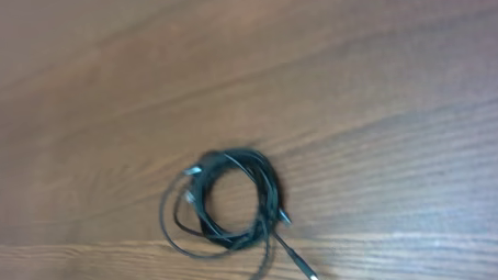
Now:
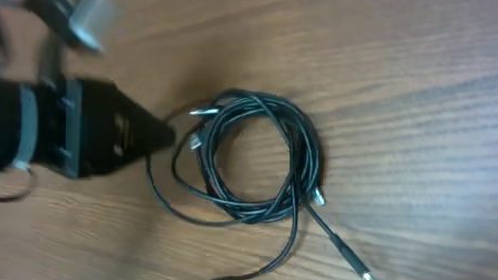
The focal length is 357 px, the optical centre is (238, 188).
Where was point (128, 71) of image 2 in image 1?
[122, 138]
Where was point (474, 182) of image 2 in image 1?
[387, 191]
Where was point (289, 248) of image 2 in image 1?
[264, 262]
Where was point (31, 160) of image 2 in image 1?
moved
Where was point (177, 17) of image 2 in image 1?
[161, 93]
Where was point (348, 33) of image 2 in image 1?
[290, 96]
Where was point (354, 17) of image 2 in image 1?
[293, 85]
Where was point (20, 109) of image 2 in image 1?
moved
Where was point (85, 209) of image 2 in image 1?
[85, 257]
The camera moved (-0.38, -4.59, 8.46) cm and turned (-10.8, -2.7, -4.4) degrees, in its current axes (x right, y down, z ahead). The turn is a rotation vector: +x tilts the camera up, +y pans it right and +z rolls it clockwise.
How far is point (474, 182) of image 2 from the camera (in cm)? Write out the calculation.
In image 1: (387, 191)
Lens distortion: small
Corrected for the turn = (387, 191) rotated by (10.8, 2.7, 4.4) degrees = (411, 135)
Disparity in x = 411 - 474 = -63 px
Pixels from centre = 411 - 238 = 173 px
Depth = (focal length * move right - pixels from centre * move ahead) / disparity = (357 * (-0.38) - 173 * 8.46) / (-63) = (-135.66 - 1463.58) / (-63) = -1599.24 / (-63) = 25.4 cm
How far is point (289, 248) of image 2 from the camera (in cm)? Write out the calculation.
In image 1: (264, 262)
Lens distortion: small
Corrected for the turn = (264, 262) rotated by (10.8, 2.7, 4.4) degrees = (277, 196)
Disparity in y = 196 - 248 = -52 px
Pixels from centre = 196 - 188 = 8 px
Depth = (focal length * move down - pixels from centre * move ahead) / disparity = (357 * (-4.59) - 8 * 8.46) / (-52) = (-1638.63 - 67.68) / (-52) = -1706.31 / (-52) = 32.8 cm
